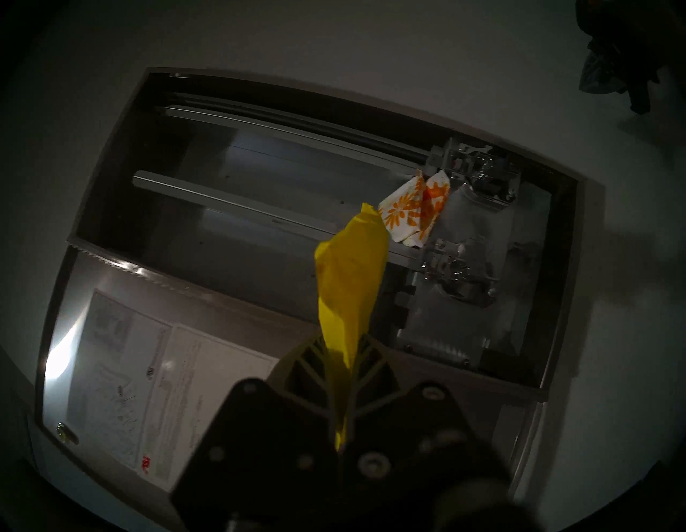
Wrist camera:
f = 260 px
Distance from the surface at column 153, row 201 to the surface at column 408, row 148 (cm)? Roughly 41.3 centimetres.
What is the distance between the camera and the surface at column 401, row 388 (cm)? Roughly 8.0 centimetres.
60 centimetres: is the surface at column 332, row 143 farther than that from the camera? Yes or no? No.
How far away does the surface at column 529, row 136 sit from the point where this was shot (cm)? Roughly 35.7 centimetres.
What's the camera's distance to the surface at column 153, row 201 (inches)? Roughly 15.8 inches.
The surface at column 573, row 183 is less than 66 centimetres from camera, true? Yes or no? Yes.
